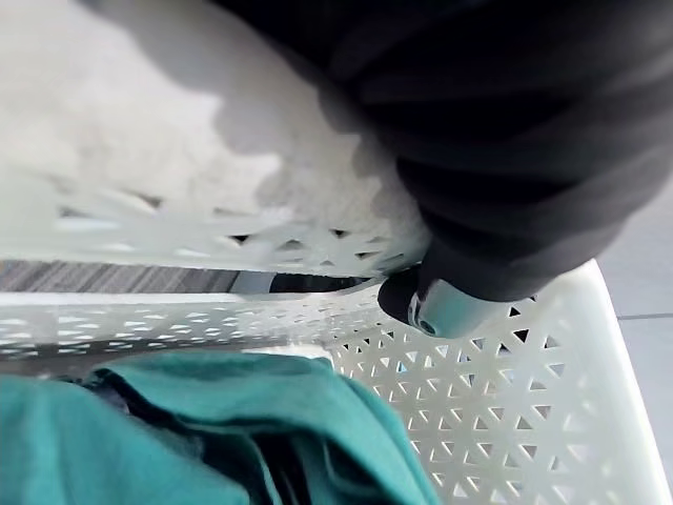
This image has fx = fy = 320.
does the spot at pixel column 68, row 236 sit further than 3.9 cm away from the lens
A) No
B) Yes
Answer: B
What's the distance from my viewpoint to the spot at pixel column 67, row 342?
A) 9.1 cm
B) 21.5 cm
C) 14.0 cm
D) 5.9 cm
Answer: C
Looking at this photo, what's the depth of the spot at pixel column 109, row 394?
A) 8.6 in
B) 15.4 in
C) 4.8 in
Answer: C
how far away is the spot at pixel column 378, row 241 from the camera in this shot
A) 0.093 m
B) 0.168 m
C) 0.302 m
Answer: A
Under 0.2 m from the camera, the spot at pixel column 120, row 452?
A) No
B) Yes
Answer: B
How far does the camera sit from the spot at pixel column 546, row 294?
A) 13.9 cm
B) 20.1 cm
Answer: A
